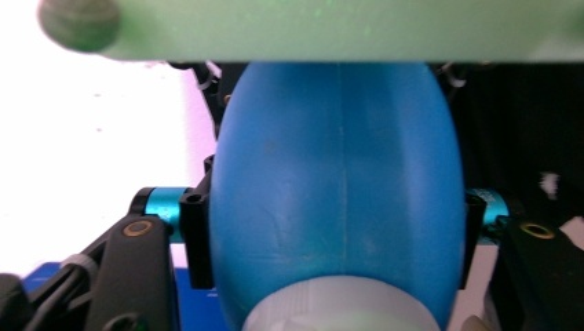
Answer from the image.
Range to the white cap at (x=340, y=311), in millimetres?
52
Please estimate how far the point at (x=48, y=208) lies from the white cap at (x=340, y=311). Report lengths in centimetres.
35.7
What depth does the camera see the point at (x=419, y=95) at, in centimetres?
6.8
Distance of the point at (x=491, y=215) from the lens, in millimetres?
84
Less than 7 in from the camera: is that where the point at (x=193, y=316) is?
no
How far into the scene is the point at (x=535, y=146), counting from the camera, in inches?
12.3
